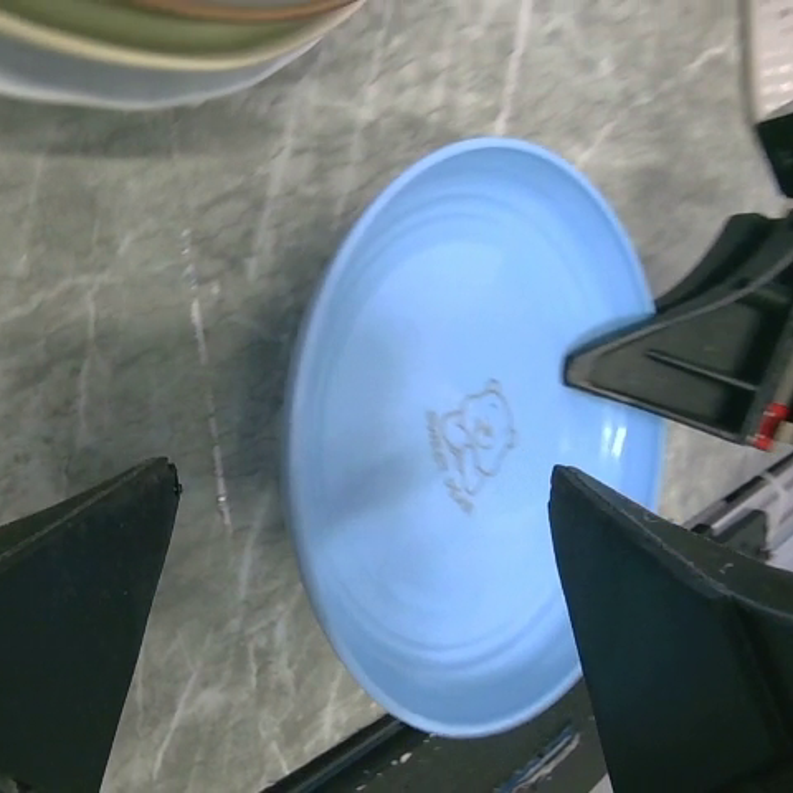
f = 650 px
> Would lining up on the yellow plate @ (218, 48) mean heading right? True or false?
False
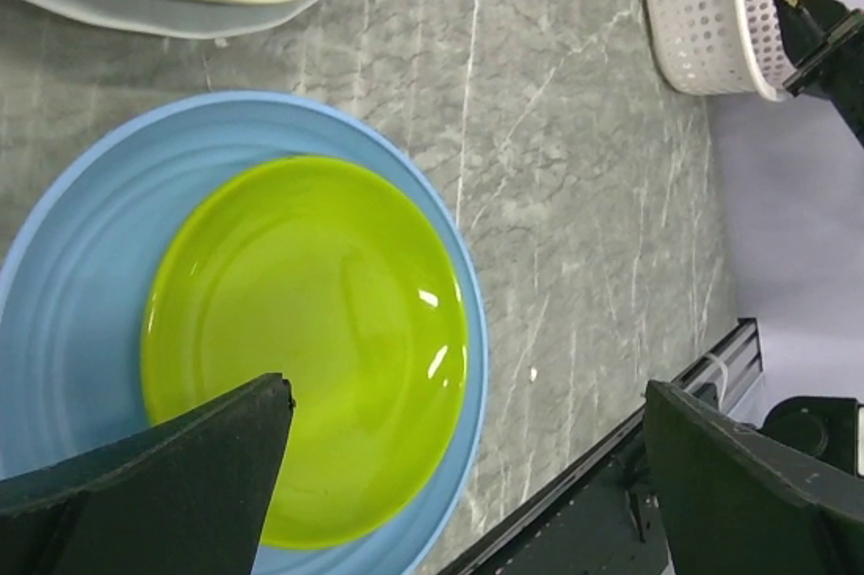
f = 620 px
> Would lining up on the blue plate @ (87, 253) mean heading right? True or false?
False
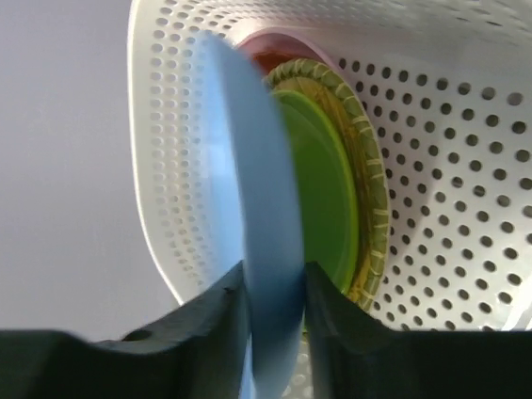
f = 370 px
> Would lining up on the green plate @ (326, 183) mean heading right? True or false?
True
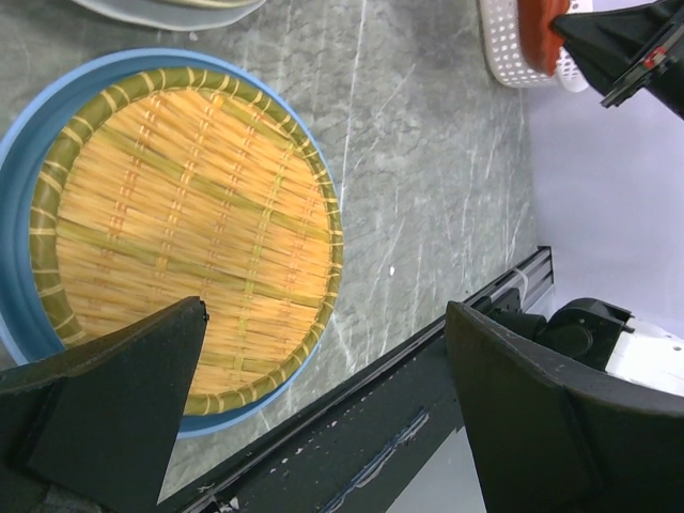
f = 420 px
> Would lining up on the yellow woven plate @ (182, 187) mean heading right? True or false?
False
